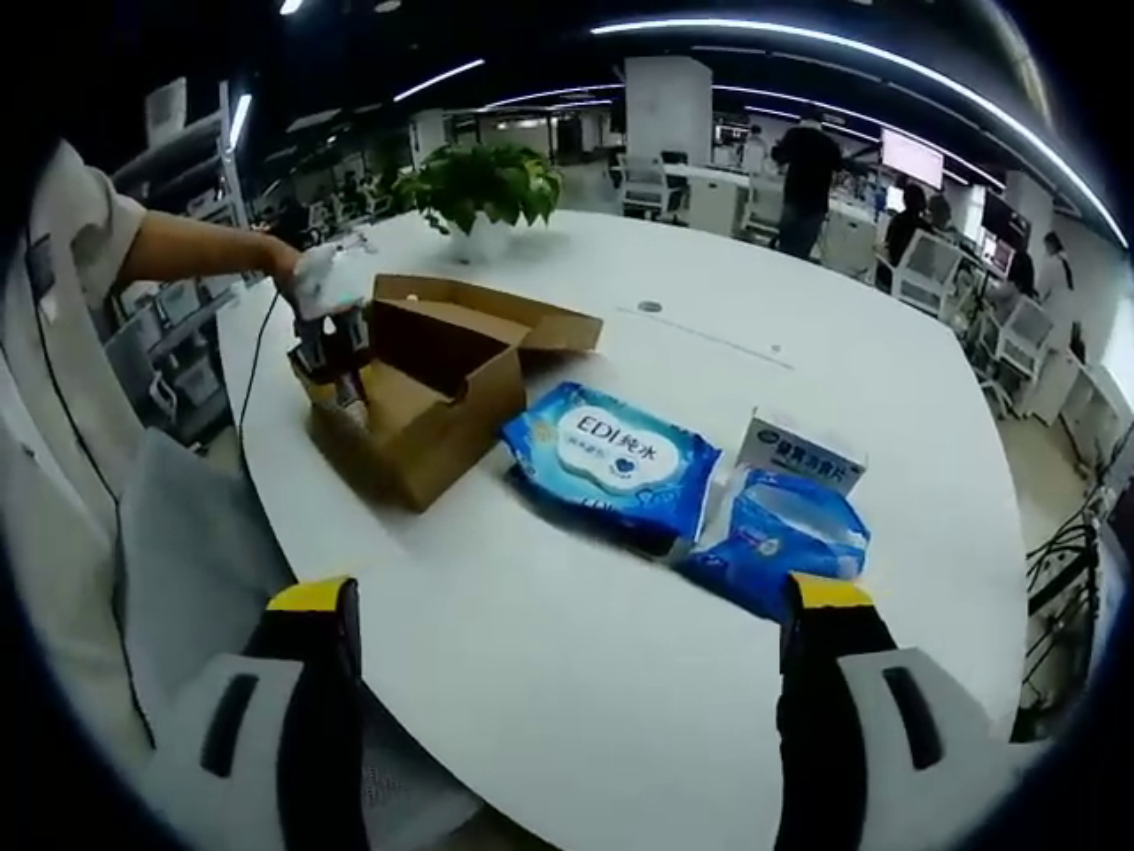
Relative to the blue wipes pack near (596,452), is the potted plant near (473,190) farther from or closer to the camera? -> Farther
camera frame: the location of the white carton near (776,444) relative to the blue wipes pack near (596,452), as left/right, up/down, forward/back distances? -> 15.8 cm right, 0.6 cm up, 2.0 cm back
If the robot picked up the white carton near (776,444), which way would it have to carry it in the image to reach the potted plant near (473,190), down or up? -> Up
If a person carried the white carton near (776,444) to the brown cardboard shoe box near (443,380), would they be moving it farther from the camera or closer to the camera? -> Farther
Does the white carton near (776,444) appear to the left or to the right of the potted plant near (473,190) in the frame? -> Right
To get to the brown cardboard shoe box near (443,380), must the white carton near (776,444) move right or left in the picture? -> Left
